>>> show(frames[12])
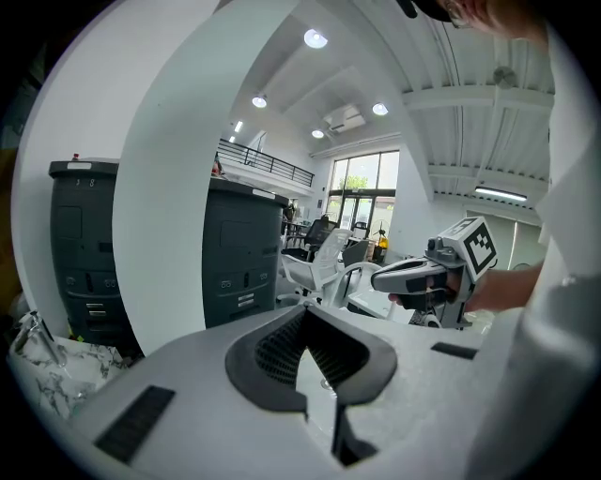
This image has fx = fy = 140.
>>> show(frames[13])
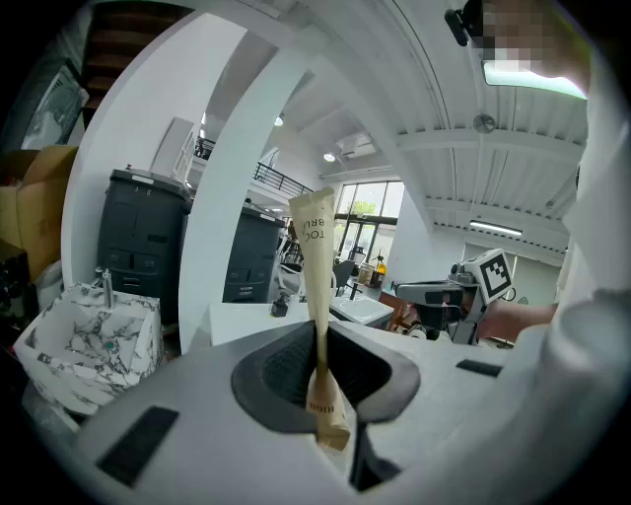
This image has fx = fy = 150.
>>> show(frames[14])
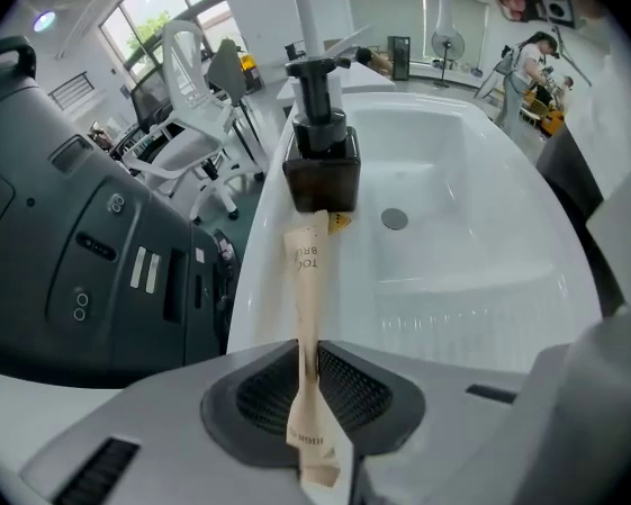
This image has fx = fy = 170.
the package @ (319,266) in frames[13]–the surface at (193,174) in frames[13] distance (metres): 6.21
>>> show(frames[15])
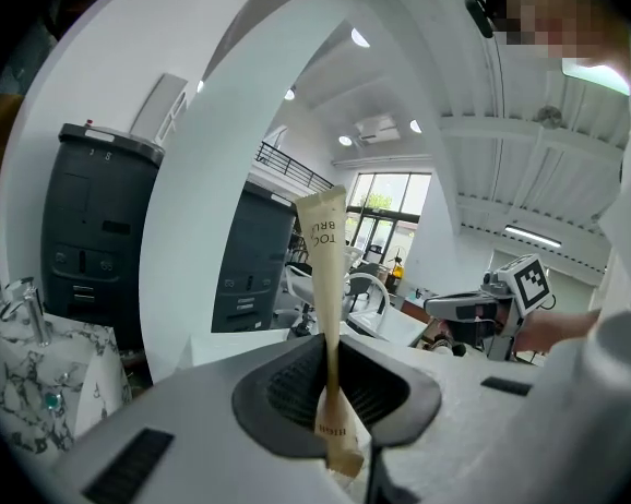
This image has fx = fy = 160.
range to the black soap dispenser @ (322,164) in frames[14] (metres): 0.13
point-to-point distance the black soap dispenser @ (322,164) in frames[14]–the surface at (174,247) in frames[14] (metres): 0.49
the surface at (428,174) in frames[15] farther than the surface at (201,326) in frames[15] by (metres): 4.34
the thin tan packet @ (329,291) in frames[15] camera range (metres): 0.10
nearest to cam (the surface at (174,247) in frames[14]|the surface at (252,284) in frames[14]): surface at (252,284) in frames[14]
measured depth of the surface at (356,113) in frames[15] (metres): 4.28
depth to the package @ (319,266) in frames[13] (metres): 0.11
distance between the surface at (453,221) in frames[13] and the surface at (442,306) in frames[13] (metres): 5.09
